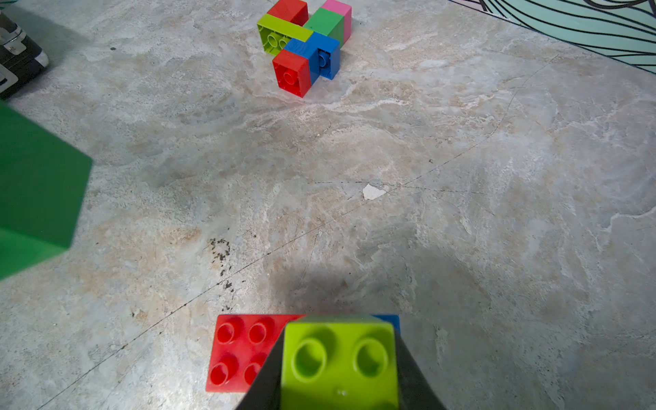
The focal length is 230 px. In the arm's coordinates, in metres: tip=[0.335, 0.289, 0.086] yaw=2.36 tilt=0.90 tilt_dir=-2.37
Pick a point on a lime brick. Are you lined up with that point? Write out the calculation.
Lime brick: at (338, 353)
Where the gripper would land if it went straight down: (335, 334)
Error right in the image ~ 0.000 m
Error up in the image ~ -0.003 m
Image right, in the arm's axes = (cos(yaw), sin(yaw)) = (cos(2.36), sin(2.36)) = (-0.710, 0.704)
Image up, in the arm's axes = (-sin(yaw), cos(yaw)) = (-0.704, -0.710)
Move = error right * image right + error up * image up = 0.000 * (-0.710, 0.704) + (-0.003) * (-0.704, -0.710) = (0.002, 0.002) m
Goal = tip + move = (0.335, 0.289) + (0.002, 0.002) = (0.337, 0.291) m
Length of the move = sqrt(0.002**2 + 0.002**2) = 0.003 m
Lined up (within 0.02 m)? 0.003 < 0.02, so yes
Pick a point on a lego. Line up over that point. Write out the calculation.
Lego: at (247, 335)
Where the gripper would land if it went straight down: (335, 334)
Error right in the image ~ -0.044 m
Error up in the image ~ -0.003 m
Image right, in the arm's axes = (cos(yaw), sin(yaw)) = (cos(2.36), sin(2.36)) = (-0.710, 0.704)
Image up, in the arm's axes = (-sin(yaw), cos(yaw)) = (-0.704, -0.710)
Move = error right * image right + error up * image up = -0.044 * (-0.710, 0.704) + (-0.003) * (-0.704, -0.710) = (0.033, -0.029) m
Goal = tip + move = (0.335, 0.289) + (0.033, -0.029) = (0.368, 0.260) m
Length of the move = sqrt(0.033**2 + (-0.029)**2) = 0.044 m
Lined up to begin with (within 0.02 m)? 0.044 >= 0.02, so no
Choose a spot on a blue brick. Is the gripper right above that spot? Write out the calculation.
Blue brick: at (299, 47)
Where the gripper would land if it went straight down: (335, 334)
Error right in the image ~ -0.039 m
Error up in the image ~ 0.247 m
Image right, in the arm's axes = (cos(yaw), sin(yaw)) = (cos(2.36), sin(2.36)) = (-0.710, 0.704)
Image up, in the arm's axes = (-sin(yaw), cos(yaw)) = (-0.704, -0.710)
Move = error right * image right + error up * image up = -0.039 * (-0.710, 0.704) + 0.247 * (-0.704, -0.710) = (-0.146, -0.203) m
Goal = tip + move = (0.335, 0.289) + (-0.146, -0.203) = (0.189, 0.086) m
Length of the move = sqrt((-0.146)**2 + (-0.203)**2) = 0.250 m
Lined up (within 0.02 m)? 0.250 >= 0.02, so no
